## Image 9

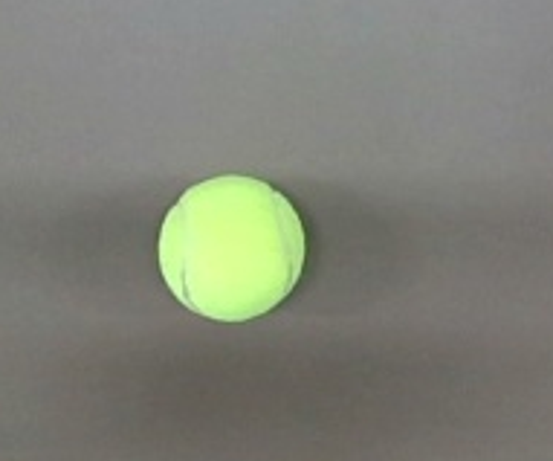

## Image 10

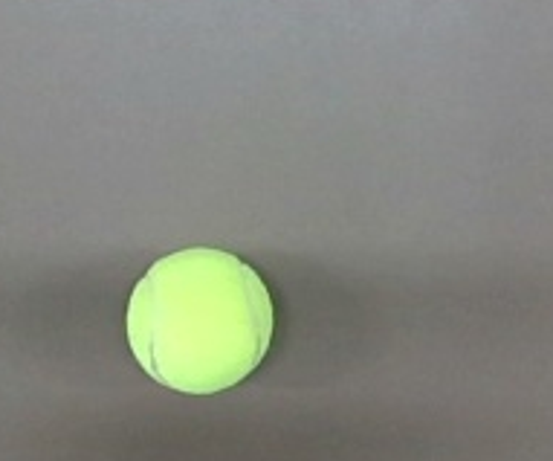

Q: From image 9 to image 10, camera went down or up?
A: up
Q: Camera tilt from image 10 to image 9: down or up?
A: down
